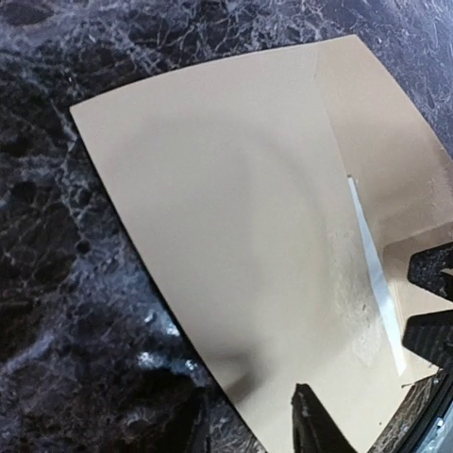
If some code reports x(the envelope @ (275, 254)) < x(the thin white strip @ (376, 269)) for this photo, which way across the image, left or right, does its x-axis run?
right
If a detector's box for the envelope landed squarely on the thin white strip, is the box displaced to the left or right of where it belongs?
right
